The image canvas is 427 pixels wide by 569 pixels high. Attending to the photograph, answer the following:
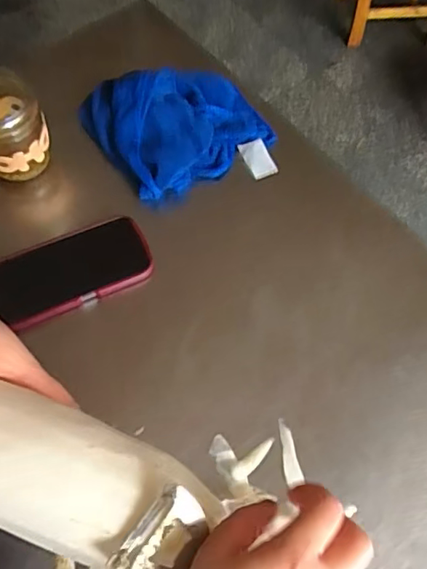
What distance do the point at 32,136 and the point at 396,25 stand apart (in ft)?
6.75

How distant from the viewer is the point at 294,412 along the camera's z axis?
1.738 ft

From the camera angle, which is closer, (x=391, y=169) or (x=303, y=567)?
(x=303, y=567)

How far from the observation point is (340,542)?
302mm

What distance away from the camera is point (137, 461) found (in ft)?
1.04

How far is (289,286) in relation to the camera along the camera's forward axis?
2.040 feet

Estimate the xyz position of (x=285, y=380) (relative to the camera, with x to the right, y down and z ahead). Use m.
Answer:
(0.074, 0.097, 0.552)

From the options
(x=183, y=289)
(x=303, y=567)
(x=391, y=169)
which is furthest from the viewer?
(x=391, y=169)

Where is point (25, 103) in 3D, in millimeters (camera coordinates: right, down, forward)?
(-200, -194, 609)

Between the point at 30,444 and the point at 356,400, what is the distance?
336mm

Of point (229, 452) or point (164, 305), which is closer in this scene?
point (229, 452)

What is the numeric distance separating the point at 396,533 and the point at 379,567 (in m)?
0.03

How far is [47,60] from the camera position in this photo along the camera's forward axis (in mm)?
721

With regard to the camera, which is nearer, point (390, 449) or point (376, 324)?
point (390, 449)

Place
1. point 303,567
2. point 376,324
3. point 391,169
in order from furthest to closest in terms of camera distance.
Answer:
1. point 391,169
2. point 376,324
3. point 303,567

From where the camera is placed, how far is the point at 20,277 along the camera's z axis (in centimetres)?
57.5

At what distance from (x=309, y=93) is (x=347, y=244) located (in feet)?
4.79

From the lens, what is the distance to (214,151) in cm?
66.2

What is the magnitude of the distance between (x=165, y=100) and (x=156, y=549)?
0.51 metres

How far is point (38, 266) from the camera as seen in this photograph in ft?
1.92

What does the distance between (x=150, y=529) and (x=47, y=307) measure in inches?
12.46

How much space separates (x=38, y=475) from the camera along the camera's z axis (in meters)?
0.30

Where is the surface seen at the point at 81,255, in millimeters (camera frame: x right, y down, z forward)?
(-139, -31, 590)
